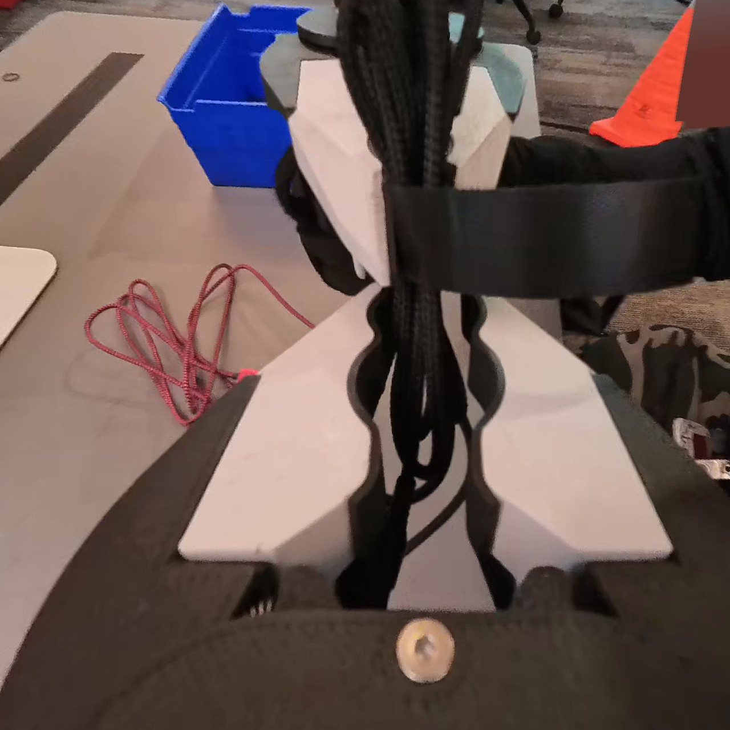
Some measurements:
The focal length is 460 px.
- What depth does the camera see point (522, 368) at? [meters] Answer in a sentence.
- The range from the camera to point (522, 368) is 0.092 meters.
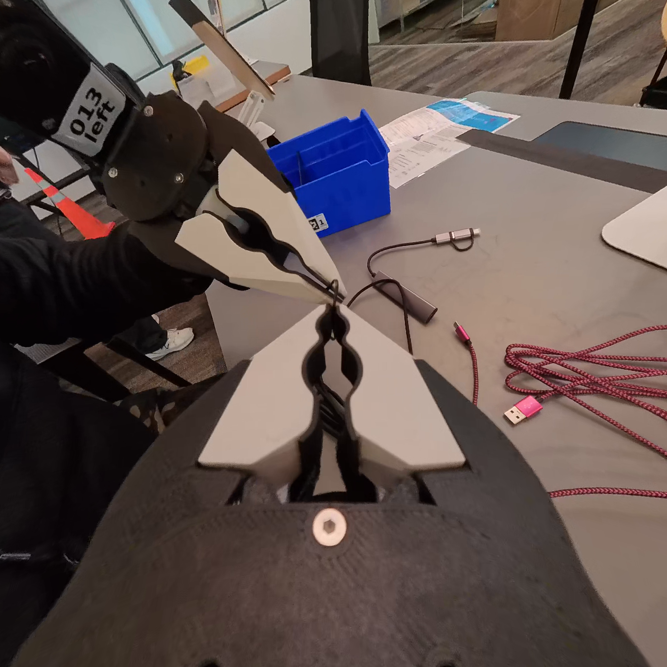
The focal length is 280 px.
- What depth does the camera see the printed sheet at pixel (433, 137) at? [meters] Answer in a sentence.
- The range from the camera to the printed sheet at pixel (433, 137) is 0.591 meters.
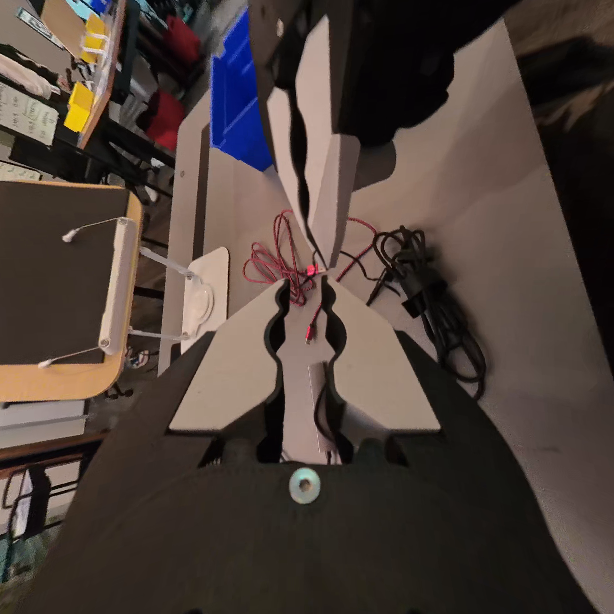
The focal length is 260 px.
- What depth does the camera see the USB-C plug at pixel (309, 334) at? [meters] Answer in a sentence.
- The range from the camera to the USB-C plug at pixel (309, 334) is 0.350 meters.
